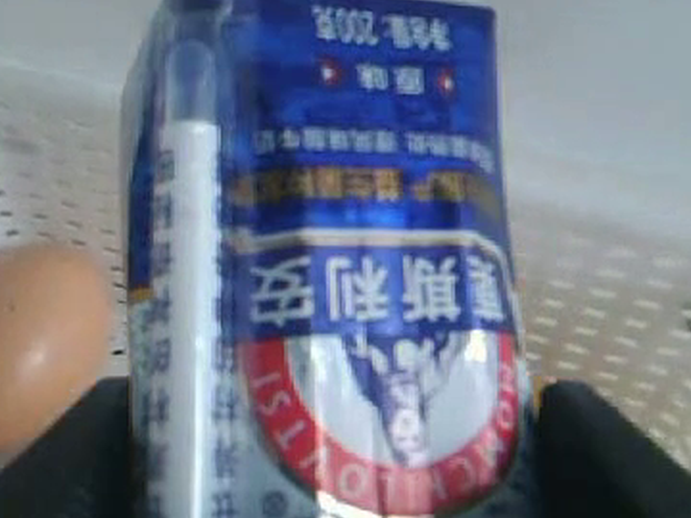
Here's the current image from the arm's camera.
From where the picture was taken, the blue-white milk carton at (x=321, y=338) is about 9.0 centimeters away.
Relative to the camera, the egg at (x=6, y=346) sits at a depth of 22.8 centimeters.
Pixel (x=302, y=309) appears at a camera distance of 9.0 centimeters.
